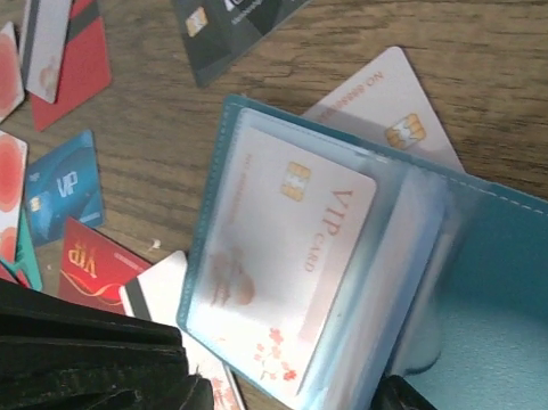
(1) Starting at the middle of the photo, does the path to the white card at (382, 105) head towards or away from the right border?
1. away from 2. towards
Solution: 2
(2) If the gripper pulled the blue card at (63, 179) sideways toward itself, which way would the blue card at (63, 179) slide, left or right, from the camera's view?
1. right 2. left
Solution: 1
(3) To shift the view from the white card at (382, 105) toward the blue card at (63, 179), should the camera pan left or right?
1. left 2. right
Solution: 1
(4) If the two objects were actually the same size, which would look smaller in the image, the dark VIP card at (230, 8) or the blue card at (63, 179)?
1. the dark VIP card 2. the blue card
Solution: 2
